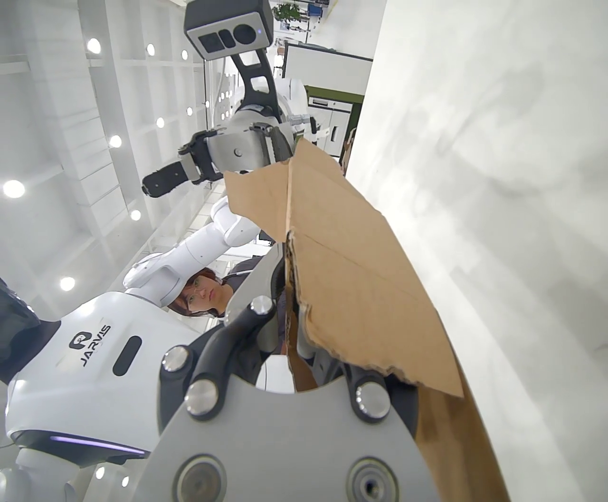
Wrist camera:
> Can you tell how far point [59, 286] is from the camera?
Approximately 11.0 ft
> Is point [85, 184] in front of point [221, 346], as seen from the camera? Write 1 for yes and 0 for no.
0
> I'd like the distance from the camera to point [527, 286].
Approximately 0.5 ft
